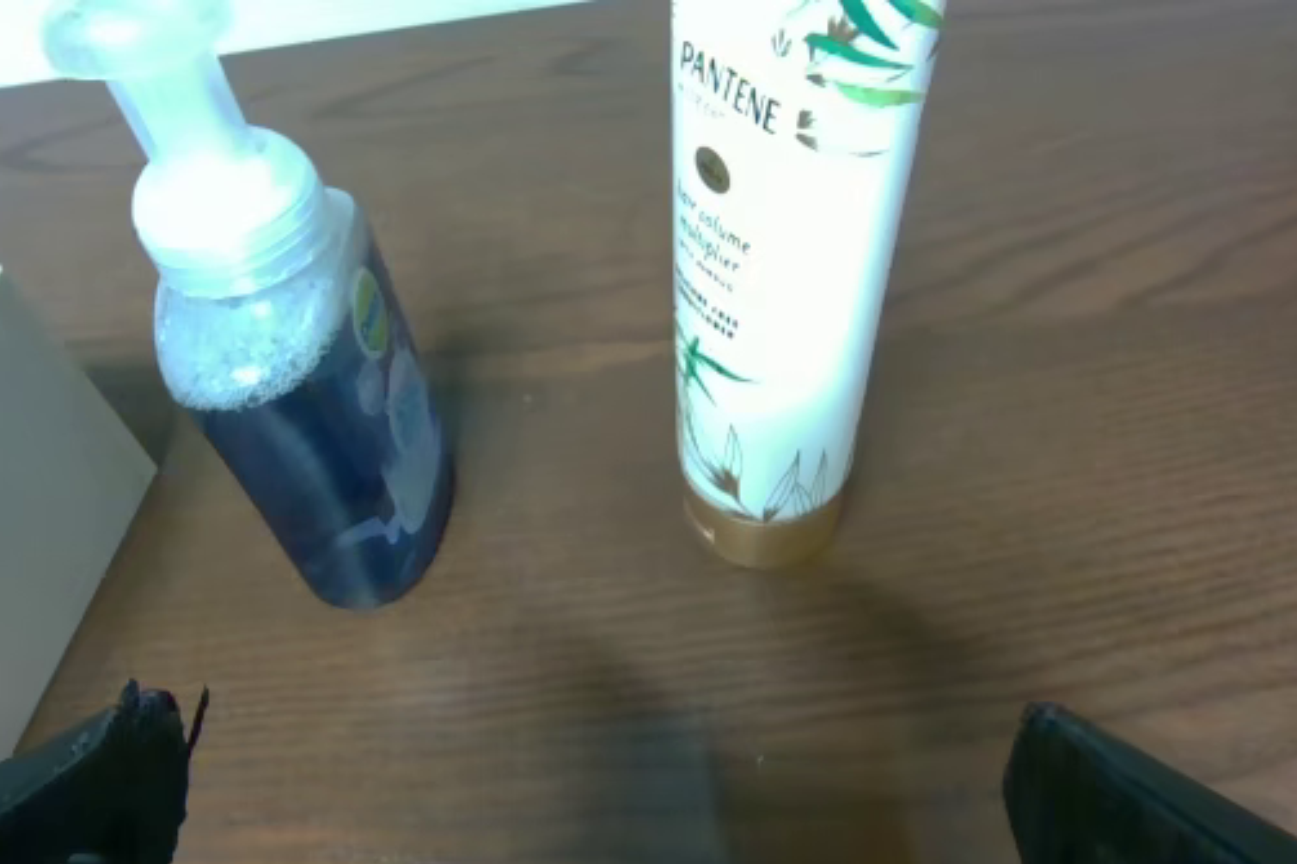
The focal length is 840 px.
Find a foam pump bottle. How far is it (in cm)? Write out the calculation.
Pixel: (282, 336)
Endpoints: (156, 326), (374, 248)
Size in the image = √((374 − 156)² + (326 − 248)²) = 232 px
Physical size ≈ 5.5 cm
Distance from the camera = focal length × physical size / size in the image = 840 × 5.5 / 232 = 19.9 cm
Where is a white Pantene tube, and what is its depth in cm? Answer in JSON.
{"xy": [798, 81], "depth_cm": 13.9}
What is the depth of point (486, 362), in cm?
32.2
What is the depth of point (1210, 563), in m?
0.234
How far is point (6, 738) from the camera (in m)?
0.240
